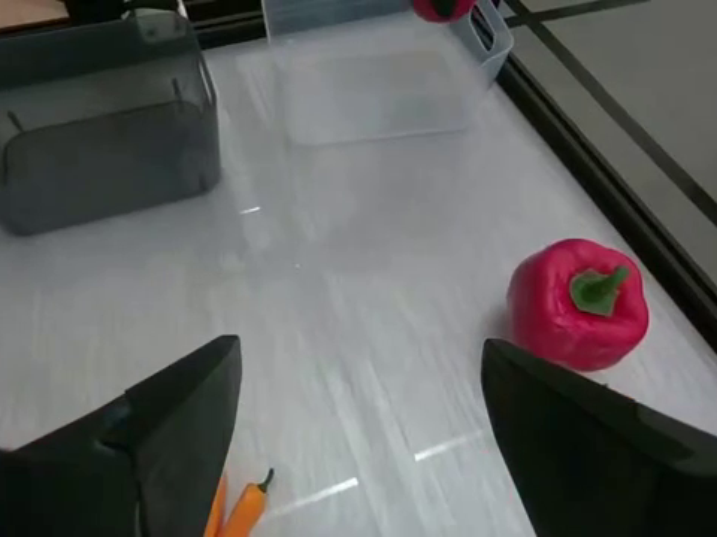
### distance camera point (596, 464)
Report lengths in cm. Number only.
7.2

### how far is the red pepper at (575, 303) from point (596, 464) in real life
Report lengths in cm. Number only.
23.2

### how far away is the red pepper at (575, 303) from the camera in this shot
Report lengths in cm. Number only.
28.6

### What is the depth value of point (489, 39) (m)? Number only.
0.448

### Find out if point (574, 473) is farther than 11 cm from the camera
no

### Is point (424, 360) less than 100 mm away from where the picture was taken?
no

